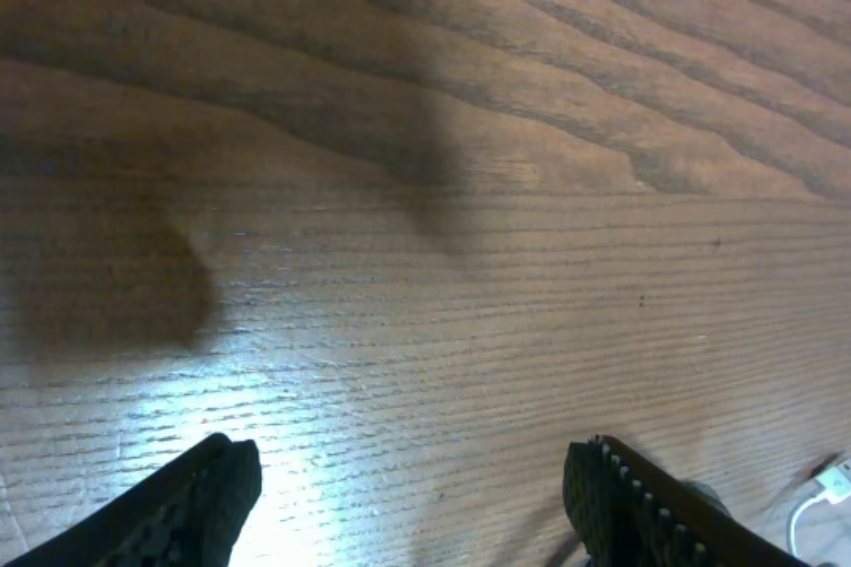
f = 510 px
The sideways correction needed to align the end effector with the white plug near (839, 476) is 22.7 cm right.
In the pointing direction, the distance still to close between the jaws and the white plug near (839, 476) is 12.7 cm.
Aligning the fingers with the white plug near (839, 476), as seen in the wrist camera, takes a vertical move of 13.8 cm down.
